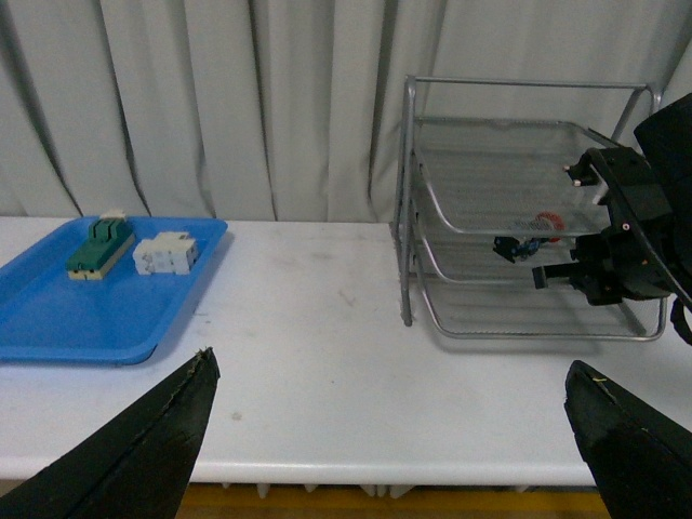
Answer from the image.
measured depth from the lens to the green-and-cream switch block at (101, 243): 25 inches
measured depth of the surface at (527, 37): 23 inches
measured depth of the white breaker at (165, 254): 24 inches
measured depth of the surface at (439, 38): 24 inches
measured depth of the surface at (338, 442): 15 inches
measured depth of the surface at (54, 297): 22 inches
